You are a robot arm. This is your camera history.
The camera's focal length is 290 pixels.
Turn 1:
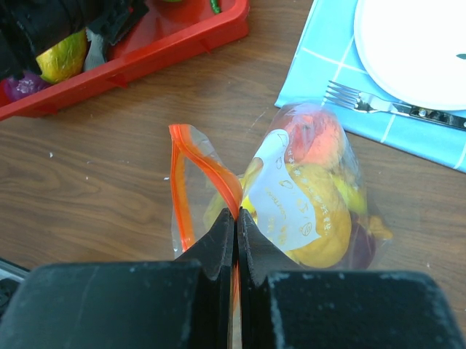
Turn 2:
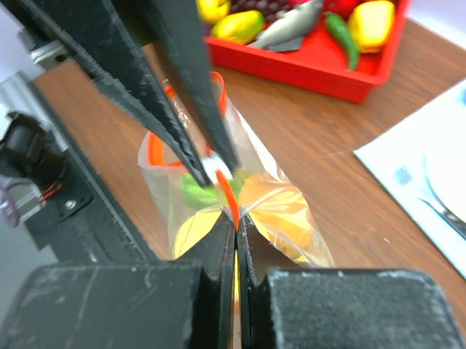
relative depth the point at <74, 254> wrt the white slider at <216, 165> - 329 mm
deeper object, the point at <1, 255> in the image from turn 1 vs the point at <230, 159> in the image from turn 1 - the point at <1, 255> in the image from turn 1
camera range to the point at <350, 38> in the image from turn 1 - 351 mm
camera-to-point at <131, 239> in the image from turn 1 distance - 454 mm
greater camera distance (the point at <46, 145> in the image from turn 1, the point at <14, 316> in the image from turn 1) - the point at <46, 145> in the image from turn 1
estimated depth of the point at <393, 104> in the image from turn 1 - 337 mm
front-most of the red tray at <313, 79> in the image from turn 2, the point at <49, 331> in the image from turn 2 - the point at <49, 331> in the image from turn 2
